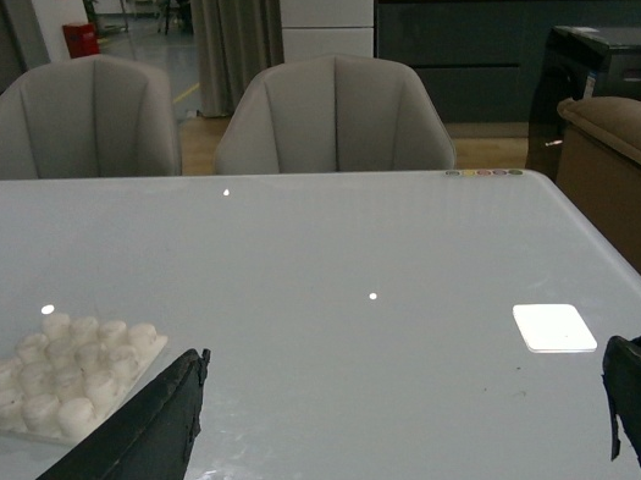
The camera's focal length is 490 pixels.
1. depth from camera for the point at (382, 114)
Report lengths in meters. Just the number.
0.999
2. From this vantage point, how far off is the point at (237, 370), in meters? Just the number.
0.461
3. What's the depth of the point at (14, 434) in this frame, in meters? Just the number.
0.401
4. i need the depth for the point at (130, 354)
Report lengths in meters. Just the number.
0.446
